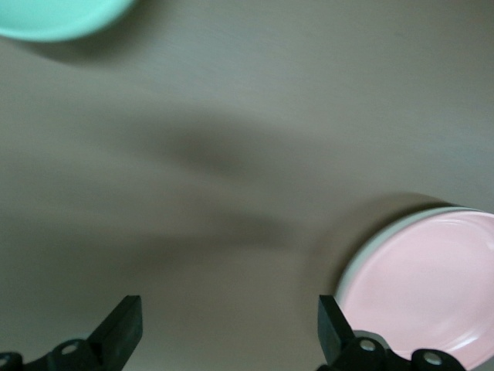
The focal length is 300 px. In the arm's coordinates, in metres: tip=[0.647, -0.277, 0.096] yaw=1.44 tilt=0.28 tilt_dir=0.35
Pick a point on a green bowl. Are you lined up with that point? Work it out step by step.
Green bowl: pixel (53, 15)
Spot straight below the gripper: (221, 218)
Error right in the image: about -0.099 m
Error up in the image: about 0.157 m
Image right, in the arm's axes = (cos(yaw), sin(yaw)) = (cos(1.44), sin(1.44)) = (0.130, 0.991)
Image up, in the arm's axes = (-sin(yaw), cos(yaw)) = (-0.991, 0.130)
Move = error right * image right + error up * image up = -0.099 * (0.130, 0.991) + 0.157 * (-0.991, 0.130) = (-0.168, -0.078) m
Target = tip + move = (0.647, -0.277) + (-0.168, -0.078) = (0.479, -0.355) m
Distance to move = sqrt((-0.168)^2 + (-0.078)^2) = 0.185 m
Lined up (within 0.02 m)? 0.185 >= 0.02, so no
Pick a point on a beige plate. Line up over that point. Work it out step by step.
Beige plate: pixel (361, 259)
Spot straight below the gripper: (221, 218)
Error right in the image: about 0.131 m
Error up in the image: about -0.047 m
Image right, in the arm's axes = (cos(yaw), sin(yaw)) = (cos(1.44), sin(1.44)) = (0.130, 0.991)
Image up, in the arm's axes = (-sin(yaw), cos(yaw)) = (-0.991, 0.130)
Move = error right * image right + error up * image up = 0.131 * (0.130, 0.991) + (-0.047) * (-0.991, 0.130) = (0.064, 0.124) m
Target = tip + move = (0.647, -0.277) + (0.064, 0.124) = (0.711, -0.153) m
Distance to move = sqrt(0.064^2 + 0.124^2) = 0.140 m
Already lined up (within 0.02 m)? 0.140 >= 0.02, so no
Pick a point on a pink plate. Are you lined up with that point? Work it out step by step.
Pink plate: pixel (428, 290)
Spot straight below the gripper: (221, 218)
Error right in the image: about 0.219 m
Error up in the image: about -0.101 m
Image right, in the arm's axes = (cos(yaw), sin(yaw)) = (cos(1.44), sin(1.44)) = (0.130, 0.991)
Image up, in the arm's axes = (-sin(yaw), cos(yaw)) = (-0.991, 0.130)
Move = error right * image right + error up * image up = 0.219 * (0.130, 0.991) + (-0.101) * (-0.991, 0.130) = (0.129, 0.204) m
Target = tip + move = (0.647, -0.277) + (0.129, 0.204) = (0.776, -0.073) m
Distance to move = sqrt(0.129^2 + 0.204^2) = 0.241 m
Lined up (within 0.02 m)? 0.241 >= 0.02, so no
